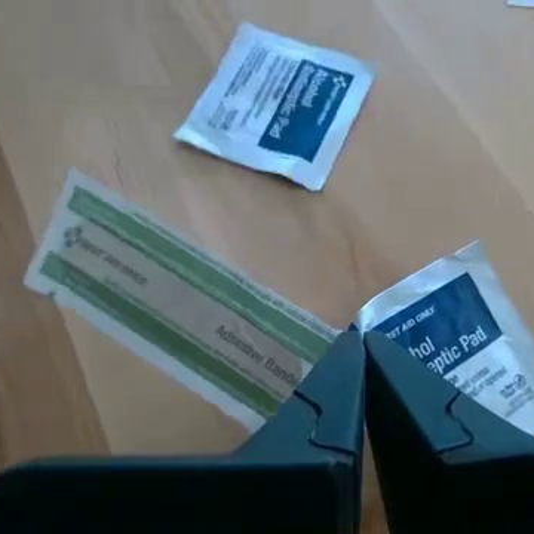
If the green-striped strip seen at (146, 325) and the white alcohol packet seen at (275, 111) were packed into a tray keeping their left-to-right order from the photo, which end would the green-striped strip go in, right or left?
Left.
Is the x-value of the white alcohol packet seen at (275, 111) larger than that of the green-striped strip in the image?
Yes.
